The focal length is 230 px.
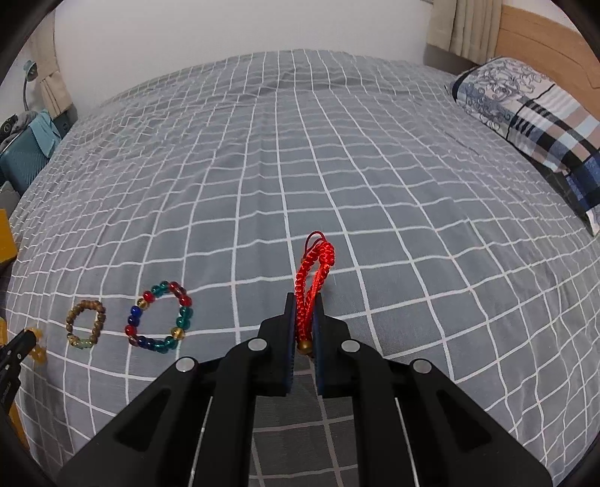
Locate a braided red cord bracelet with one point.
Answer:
(312, 279)

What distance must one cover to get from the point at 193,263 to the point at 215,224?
0.048 metres

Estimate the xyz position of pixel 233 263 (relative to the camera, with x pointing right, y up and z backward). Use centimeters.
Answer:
(-6.1, -1.6, -18.6)

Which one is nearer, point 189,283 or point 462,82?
point 189,283

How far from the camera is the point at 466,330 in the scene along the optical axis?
14.2cm

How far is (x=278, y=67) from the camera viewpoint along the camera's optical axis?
1.859 ft

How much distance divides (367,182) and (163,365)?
276mm

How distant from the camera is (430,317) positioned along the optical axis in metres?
0.152

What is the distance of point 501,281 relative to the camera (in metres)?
0.161

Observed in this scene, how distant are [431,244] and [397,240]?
3.6cm

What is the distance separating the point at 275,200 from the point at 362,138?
0.207 m

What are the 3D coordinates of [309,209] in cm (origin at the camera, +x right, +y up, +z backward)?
(0.3, 3.4, -22.9)

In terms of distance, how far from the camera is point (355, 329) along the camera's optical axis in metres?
0.152

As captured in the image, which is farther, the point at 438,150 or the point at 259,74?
the point at 259,74

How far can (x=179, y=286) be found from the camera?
0.172 meters

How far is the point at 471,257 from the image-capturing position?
0.599ft

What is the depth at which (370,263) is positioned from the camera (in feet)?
0.604

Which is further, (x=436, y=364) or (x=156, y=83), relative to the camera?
(x=156, y=83)
